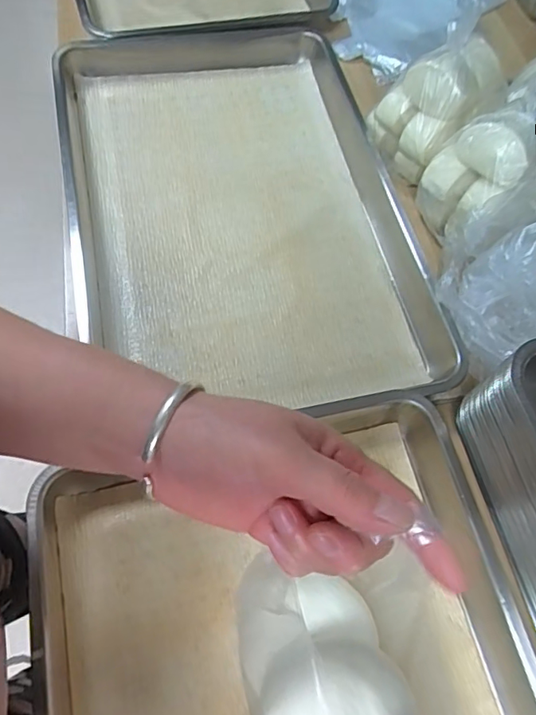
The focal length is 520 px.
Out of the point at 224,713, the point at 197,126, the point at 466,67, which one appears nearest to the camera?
the point at 224,713

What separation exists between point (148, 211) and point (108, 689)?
1.695 feet

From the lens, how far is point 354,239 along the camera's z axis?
2.181 ft

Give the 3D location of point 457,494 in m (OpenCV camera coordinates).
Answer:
(0.200, 0.144, 0.553)

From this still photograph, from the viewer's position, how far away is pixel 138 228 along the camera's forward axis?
650 millimetres

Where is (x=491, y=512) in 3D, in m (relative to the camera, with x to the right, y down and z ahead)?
(0.230, 0.159, 0.539)

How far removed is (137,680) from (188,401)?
0.341 metres

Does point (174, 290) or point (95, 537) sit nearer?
point (95, 537)

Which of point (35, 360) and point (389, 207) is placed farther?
point (389, 207)

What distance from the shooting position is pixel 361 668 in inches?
12.80

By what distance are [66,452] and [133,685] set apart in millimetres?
304

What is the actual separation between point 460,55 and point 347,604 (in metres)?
0.609

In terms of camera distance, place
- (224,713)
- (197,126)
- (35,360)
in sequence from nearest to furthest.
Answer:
(35,360) → (224,713) → (197,126)

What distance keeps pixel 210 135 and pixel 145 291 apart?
0.888ft

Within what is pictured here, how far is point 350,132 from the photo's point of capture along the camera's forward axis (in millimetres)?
730

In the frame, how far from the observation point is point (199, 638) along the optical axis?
468 mm

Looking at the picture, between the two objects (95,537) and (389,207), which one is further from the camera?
(389,207)

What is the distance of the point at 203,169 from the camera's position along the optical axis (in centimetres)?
70.2

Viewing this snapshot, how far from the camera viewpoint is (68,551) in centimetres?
47.1

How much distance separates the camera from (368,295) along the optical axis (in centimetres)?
63.3

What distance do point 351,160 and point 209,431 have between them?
59.5 centimetres

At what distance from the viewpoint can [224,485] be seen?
0.220 metres

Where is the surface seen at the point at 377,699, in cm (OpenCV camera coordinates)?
(6.5, 20.1, 31.0)
